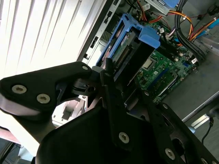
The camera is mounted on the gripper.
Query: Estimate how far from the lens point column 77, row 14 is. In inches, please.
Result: About 15.8 in
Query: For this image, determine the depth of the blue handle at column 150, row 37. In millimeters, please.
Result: About 114 mm
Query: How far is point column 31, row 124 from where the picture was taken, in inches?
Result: About 2.6 in
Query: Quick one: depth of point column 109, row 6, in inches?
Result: About 9.4 in
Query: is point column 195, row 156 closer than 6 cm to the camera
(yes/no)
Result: No
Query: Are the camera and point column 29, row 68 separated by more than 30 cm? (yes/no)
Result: Yes
